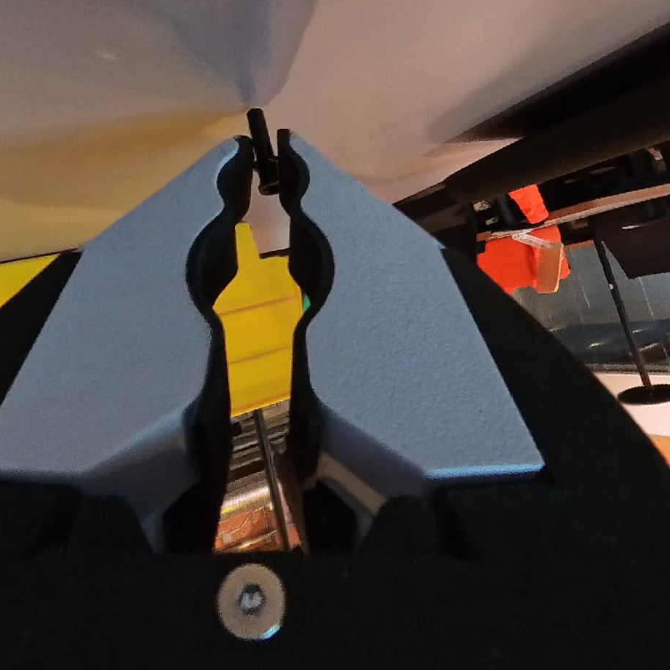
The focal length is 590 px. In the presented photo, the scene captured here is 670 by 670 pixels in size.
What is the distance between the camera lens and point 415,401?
0.252ft

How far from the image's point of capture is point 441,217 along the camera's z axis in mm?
2439

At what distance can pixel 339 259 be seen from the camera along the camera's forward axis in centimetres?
9.4

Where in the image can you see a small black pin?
[260,133]

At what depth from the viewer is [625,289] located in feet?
17.352

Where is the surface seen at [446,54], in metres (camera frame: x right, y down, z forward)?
(0.030, -0.075, 0.145)

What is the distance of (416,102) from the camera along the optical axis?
182 millimetres

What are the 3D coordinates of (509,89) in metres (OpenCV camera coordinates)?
(0.061, -0.088, 0.197)

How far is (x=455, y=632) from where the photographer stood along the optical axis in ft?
0.187

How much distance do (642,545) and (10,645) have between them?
58 millimetres

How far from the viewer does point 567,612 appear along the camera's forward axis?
0.060 metres

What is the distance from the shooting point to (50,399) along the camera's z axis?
73 millimetres
